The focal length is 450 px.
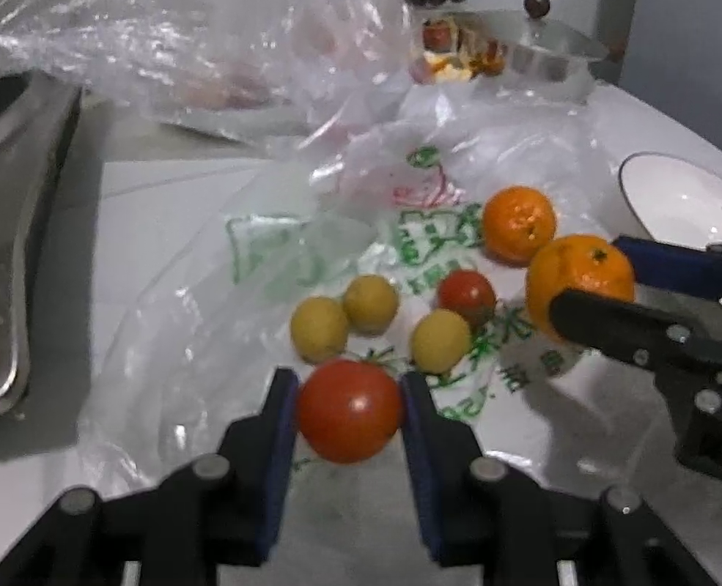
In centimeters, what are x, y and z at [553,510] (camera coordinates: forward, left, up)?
(7.0, -3.5, -4.0)

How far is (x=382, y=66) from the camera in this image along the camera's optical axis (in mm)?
287

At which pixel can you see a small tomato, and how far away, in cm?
(466, 294), 19.0 cm

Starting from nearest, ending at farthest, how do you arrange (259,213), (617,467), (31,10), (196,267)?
1. (617,467)
2. (196,267)
3. (259,213)
4. (31,10)

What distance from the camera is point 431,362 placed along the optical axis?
179 millimetres

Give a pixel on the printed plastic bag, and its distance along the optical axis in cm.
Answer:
(422,239), 24.7 cm

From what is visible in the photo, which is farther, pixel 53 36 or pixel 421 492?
pixel 53 36

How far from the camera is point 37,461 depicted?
14.4cm

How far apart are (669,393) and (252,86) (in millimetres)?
289

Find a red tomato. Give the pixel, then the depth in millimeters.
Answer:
(350, 411), 106 millimeters

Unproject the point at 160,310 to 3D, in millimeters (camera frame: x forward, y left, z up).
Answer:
(166, 79, -7)

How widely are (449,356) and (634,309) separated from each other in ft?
0.258

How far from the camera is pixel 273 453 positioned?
8.4cm

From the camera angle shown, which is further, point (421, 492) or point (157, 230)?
point (157, 230)

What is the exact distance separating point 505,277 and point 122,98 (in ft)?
0.889

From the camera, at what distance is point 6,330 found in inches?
4.28

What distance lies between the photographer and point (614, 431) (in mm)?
164

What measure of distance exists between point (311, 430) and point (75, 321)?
0.163m

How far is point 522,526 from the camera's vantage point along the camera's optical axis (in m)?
0.064

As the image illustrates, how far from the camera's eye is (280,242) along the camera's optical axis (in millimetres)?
211
